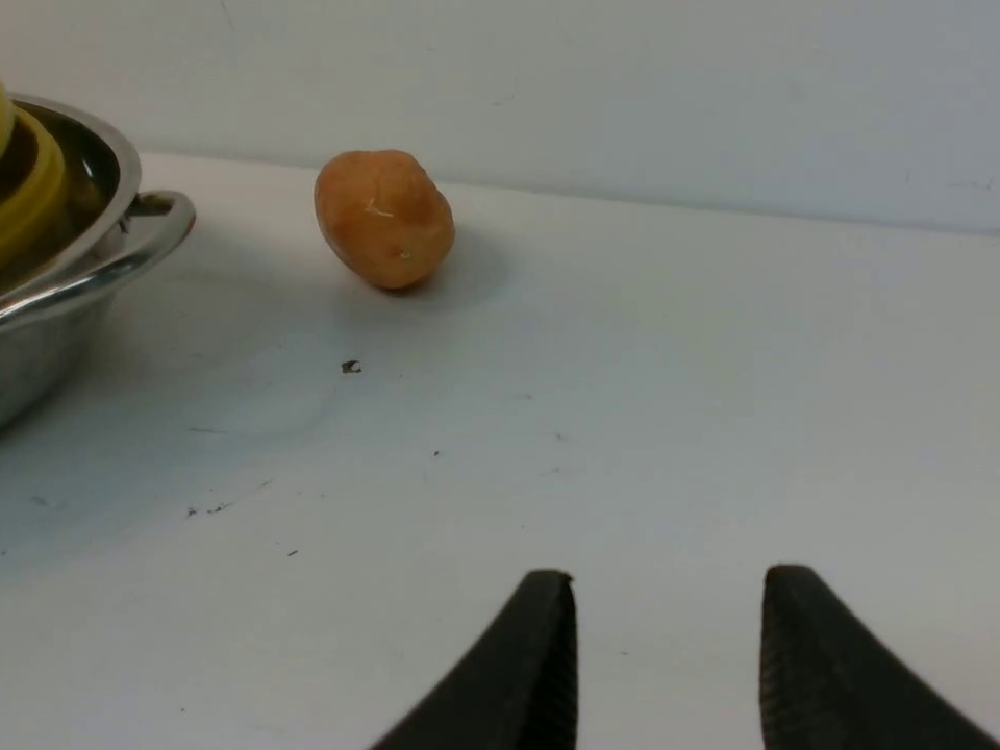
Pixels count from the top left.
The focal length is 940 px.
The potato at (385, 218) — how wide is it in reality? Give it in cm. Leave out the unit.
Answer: 5.8
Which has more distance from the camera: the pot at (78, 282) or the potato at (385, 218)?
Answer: potato
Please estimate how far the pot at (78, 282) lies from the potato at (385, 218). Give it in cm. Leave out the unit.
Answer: 14.4
